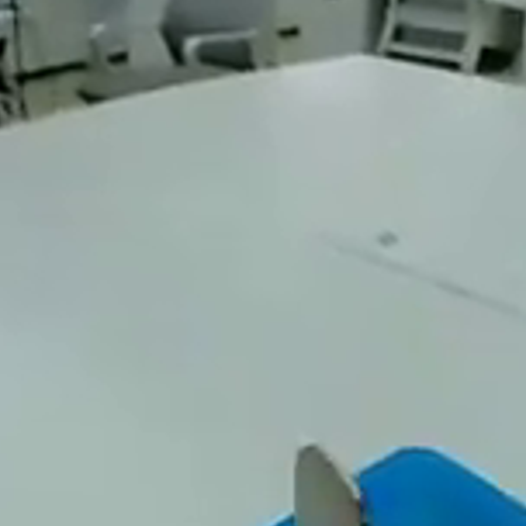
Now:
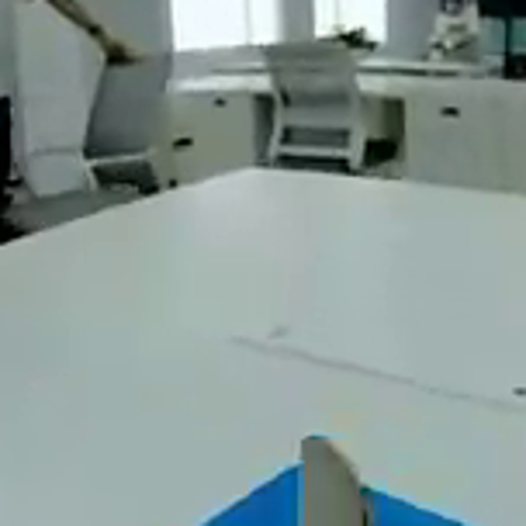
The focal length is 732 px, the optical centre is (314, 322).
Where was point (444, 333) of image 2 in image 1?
out of view
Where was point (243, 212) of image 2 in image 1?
[350, 103]
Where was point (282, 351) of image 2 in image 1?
[388, 266]
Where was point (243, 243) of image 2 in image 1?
[350, 135]
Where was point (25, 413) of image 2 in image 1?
[64, 311]
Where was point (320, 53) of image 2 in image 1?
out of view
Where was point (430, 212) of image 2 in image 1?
out of view
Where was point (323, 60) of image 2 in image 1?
out of view
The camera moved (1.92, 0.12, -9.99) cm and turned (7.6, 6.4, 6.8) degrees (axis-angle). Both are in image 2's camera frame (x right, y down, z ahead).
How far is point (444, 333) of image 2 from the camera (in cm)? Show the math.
Same point in image 1: out of view, so can't triangulate
Estimated depth ~ 57.1 cm
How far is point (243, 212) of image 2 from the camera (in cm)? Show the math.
Same point in image 1: (350, 103)
Lens distortion: too large to triangulate
Estimated depth ~ 94.1 cm
